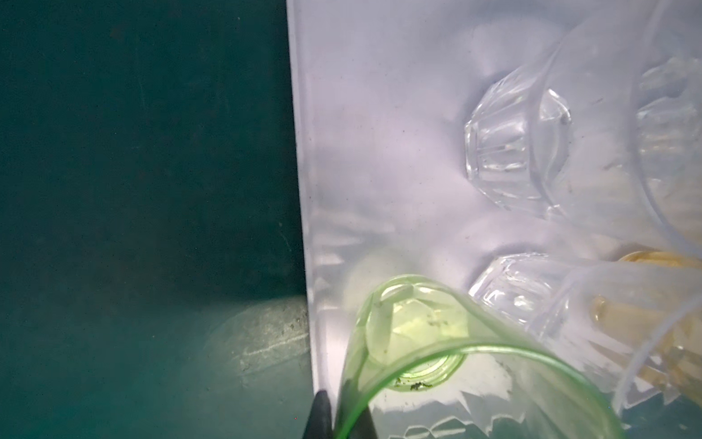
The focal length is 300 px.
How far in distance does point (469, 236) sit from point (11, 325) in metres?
0.234

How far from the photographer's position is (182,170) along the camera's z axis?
141 mm

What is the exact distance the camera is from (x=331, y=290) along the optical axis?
161 mm

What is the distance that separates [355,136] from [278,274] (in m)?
0.077

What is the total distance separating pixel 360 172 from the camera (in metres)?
0.155

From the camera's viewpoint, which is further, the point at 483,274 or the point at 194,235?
the point at 483,274

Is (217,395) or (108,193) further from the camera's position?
(217,395)

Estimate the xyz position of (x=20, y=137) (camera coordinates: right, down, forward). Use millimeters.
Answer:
(-148, -35, 127)

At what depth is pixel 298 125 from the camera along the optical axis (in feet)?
0.477

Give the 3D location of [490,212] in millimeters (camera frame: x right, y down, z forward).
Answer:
(76, -4, 170)

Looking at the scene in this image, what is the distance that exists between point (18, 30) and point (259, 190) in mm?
119

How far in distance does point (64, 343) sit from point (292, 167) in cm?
13.8

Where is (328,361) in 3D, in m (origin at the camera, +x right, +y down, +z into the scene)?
(-0.013, 0.074, 0.167)

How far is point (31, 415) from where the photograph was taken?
0.465ft

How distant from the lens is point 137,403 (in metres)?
0.151

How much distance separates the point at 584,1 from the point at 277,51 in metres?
0.160

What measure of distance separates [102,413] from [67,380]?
2.4cm

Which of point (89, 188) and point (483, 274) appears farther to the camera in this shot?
point (483, 274)

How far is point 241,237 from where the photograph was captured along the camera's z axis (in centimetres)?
15.0

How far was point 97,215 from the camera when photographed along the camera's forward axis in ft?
0.448

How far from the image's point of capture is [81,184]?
13.4 centimetres
